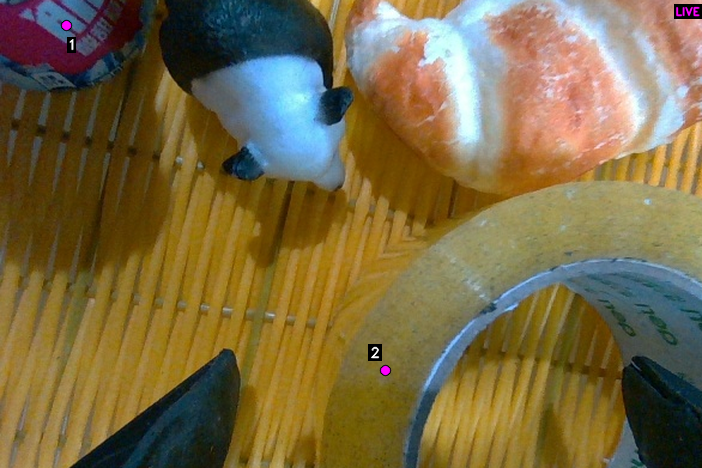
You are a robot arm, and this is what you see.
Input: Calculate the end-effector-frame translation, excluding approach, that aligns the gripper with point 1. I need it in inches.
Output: 2.8 inches left, 2.5 inches up
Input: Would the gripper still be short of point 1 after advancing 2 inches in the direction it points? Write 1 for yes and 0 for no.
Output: 0
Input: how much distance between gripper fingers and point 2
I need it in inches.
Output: 0.8 inches
